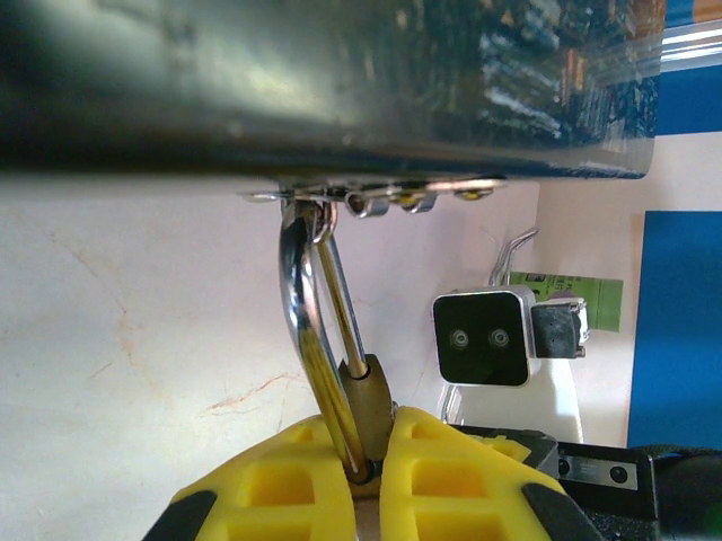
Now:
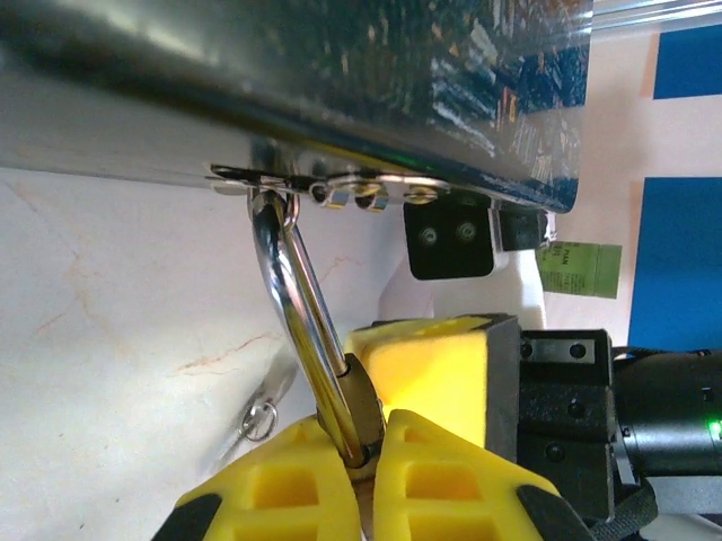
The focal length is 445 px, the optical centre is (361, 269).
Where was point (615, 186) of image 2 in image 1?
[617, 220]
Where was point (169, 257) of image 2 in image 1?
[202, 307]
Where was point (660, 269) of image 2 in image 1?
[663, 303]
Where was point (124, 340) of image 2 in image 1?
[161, 385]
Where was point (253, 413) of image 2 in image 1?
hidden
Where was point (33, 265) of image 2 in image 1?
[89, 320]
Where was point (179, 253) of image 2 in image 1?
[211, 303]
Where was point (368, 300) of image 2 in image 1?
[378, 338]
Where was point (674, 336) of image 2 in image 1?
[677, 370]
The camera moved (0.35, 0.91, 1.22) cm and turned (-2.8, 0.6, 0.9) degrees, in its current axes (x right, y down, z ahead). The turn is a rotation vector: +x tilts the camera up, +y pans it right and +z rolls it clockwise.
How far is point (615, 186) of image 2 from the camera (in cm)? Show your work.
In image 1: (617, 220)
Lens distortion: small
With the camera's turn undone = (617, 220) rotated by (2.8, -0.6, -0.9) degrees = (612, 194)
Parallax in y = 194 - 186 = 8 px, too small to triangulate
Depth: about 59.8 cm
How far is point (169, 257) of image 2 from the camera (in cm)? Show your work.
In image 1: (202, 307)
Lens distortion: small
With the camera's turn undone = (202, 307) rotated by (2.8, -0.6, -0.9) degrees = (198, 288)
Parallax in y = 288 - 257 = 31 px
Pixels from centre = 288 - 269 = 19 px
Depth = (focal length * move down - pixels from centre * move ahead) / parallax = (445 * 0.91 - 19 * 1.22) / 31 = (404.95 - 23.18) / 31 = 381.77 / 31 = 12.3 cm
